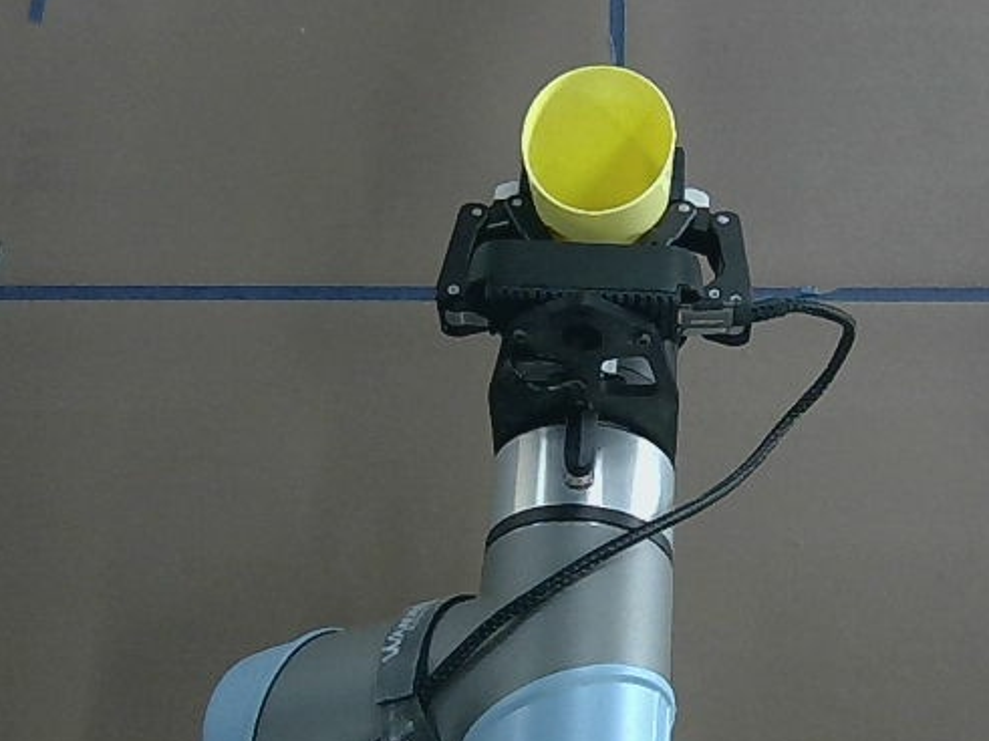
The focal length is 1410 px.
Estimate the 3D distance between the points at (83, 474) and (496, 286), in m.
0.44
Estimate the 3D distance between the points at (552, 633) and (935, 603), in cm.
38.3
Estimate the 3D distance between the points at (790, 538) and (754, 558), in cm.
2.5
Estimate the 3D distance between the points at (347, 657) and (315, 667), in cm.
1.6
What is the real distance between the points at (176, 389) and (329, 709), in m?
0.40
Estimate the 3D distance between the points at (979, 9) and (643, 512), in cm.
59.5
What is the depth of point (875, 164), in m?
0.93
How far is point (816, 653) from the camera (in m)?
0.82
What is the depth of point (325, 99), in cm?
94.6
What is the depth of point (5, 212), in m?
0.91
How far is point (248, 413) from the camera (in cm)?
86.6
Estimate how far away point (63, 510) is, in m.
0.84
